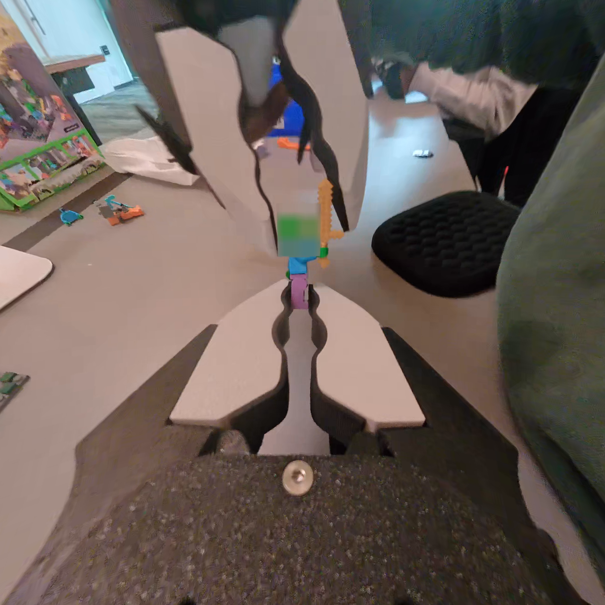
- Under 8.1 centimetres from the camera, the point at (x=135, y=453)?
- Yes.
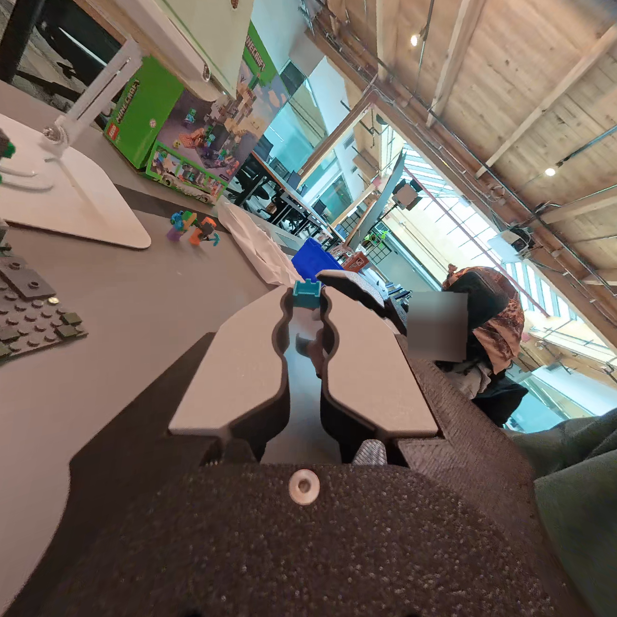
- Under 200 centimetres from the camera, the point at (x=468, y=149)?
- No.
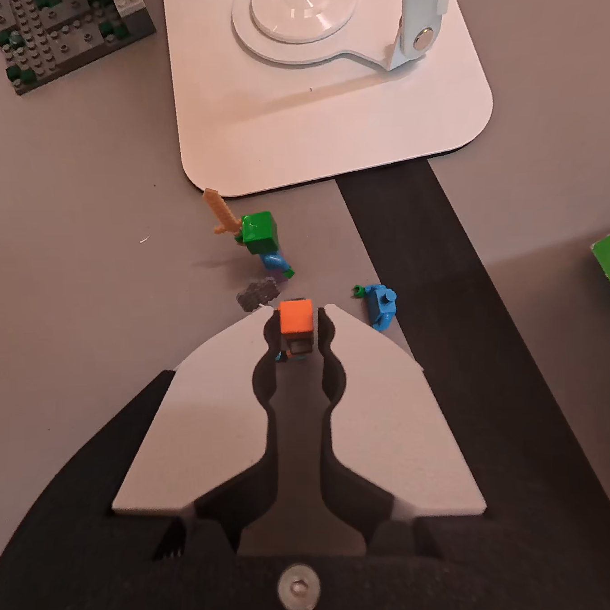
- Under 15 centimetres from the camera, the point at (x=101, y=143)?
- No.
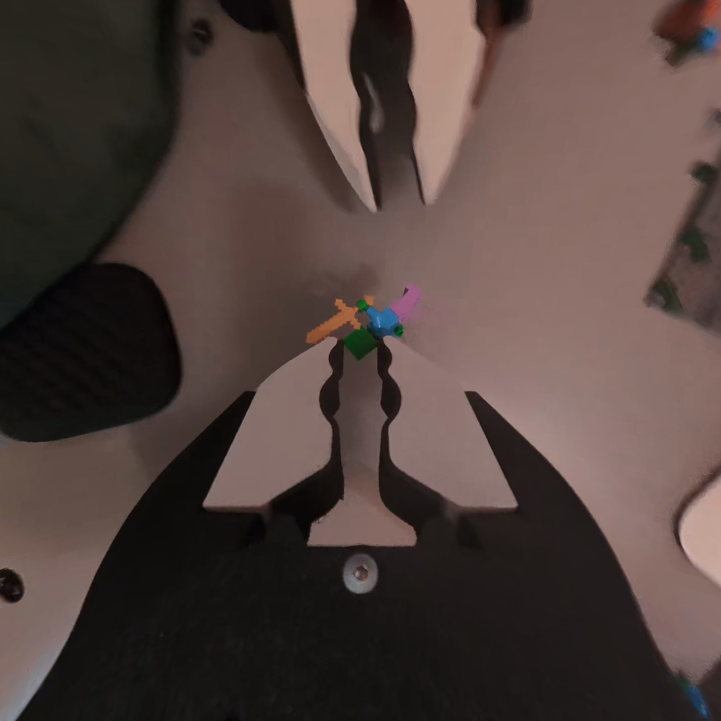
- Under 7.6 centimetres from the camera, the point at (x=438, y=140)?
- No.
